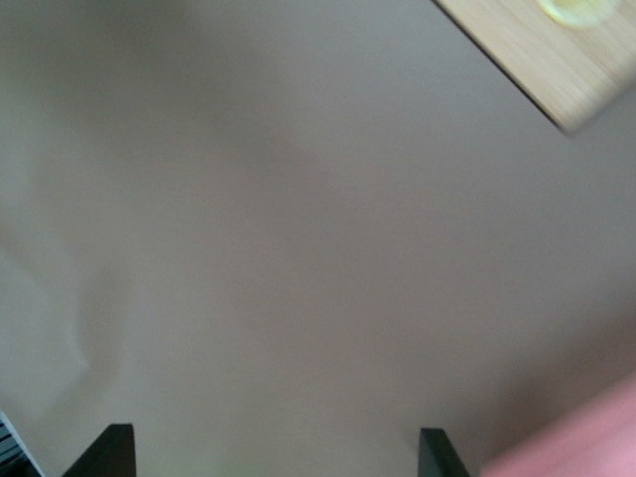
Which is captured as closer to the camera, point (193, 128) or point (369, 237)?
point (369, 237)

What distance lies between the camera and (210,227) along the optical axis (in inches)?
23.68

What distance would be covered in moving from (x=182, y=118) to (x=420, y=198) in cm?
30.8

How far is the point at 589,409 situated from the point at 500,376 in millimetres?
88

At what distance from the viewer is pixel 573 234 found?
46.4 centimetres

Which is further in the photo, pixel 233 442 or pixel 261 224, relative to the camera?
pixel 233 442

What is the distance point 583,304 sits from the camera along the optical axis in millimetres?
466

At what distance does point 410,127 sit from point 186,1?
312mm

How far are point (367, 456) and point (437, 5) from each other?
498mm

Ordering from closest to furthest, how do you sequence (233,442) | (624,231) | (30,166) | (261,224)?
(624,231) → (261,224) → (233,442) → (30,166)

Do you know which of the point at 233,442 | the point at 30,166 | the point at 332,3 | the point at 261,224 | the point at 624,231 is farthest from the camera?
the point at 30,166

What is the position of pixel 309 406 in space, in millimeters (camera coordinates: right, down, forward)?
(-10, 205, 578)

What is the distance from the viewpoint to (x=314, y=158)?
1.793 feet

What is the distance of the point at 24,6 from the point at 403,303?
0.649 m

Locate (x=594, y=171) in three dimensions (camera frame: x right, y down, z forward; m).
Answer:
(0.258, -0.063, 0.454)

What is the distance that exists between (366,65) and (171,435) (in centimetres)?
54.2

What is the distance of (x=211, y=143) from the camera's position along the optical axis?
58.9 cm

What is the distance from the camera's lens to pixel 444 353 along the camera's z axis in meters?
0.517

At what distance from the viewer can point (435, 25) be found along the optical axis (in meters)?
0.490

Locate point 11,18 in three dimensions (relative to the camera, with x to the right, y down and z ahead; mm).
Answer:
(-428, -309, 680)

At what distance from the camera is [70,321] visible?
0.700 meters

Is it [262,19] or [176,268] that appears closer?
[262,19]

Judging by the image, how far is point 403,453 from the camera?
0.543m
